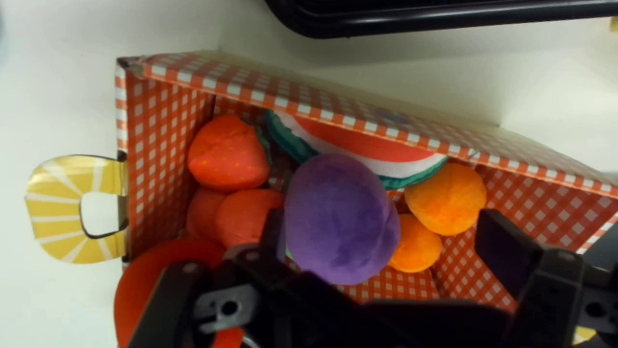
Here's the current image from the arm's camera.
Q: From the camera's point of view, which is nearer: the purple plush toy at (340,220) or the curved watermelon wedge at (357,144)?
A: the purple plush toy
Q: From the camera's point of view, which is nearer: the thin-walled checked basket at (157,144) or the spot at pixel (175,167)?
A: the thin-walled checked basket at (157,144)
Q: From the camera's point of view, which is nearer: the spot at pixel (484,73) or the spot at pixel (404,28)?
A: the spot at pixel (404,28)
Q: From the camera's point of view, which is nearer: the spot at pixel (370,244) or the spot at pixel (207,155)?
A: the spot at pixel (370,244)
Q: How far back from the lens is the spot at pixel (534,190), in cm?
A: 23.3 cm
Q: At what distance from the camera does the spot at pixel (269,20) appear, in cm?
A: 23.4 cm
Q: In the actual world, the purple plush toy at (340,220) is how far from the thin-walled checked basket at (157,144), in cm?
A: 11.5 cm
Q: Tell me how far it is between the spot at pixel (207,155) and the curved watermelon wedge at (357,144). In cm, please.
A: 9.7 cm
